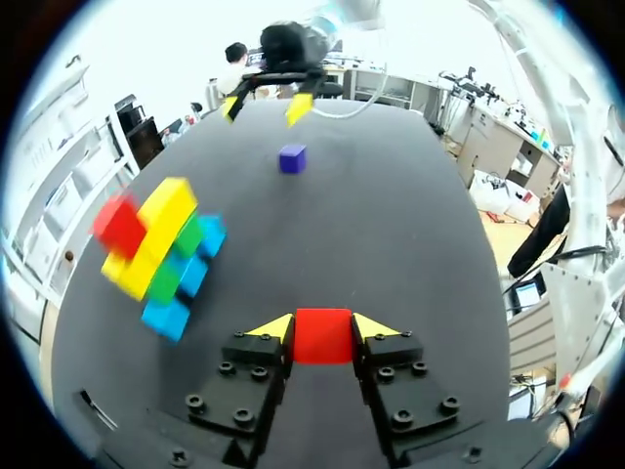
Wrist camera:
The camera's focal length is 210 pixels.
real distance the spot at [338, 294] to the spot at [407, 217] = 0.130 m
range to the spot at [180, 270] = 0.146 m
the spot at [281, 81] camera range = 0.238 m
